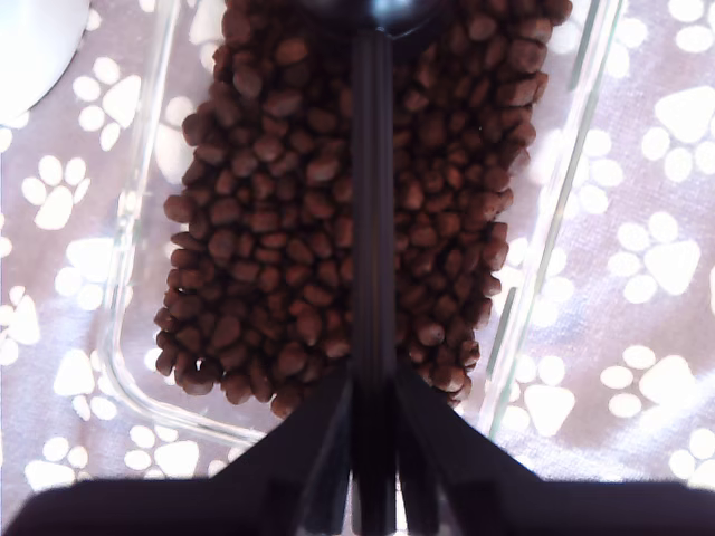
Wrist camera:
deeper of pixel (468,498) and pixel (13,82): Pixel (13,82).
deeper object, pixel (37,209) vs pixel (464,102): Pixel (37,209).
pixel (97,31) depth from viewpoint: 19.9 centimetres.
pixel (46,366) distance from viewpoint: 21.0 centimetres.
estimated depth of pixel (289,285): 16.2 centimetres.
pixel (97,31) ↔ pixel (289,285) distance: 13.2 centimetres.
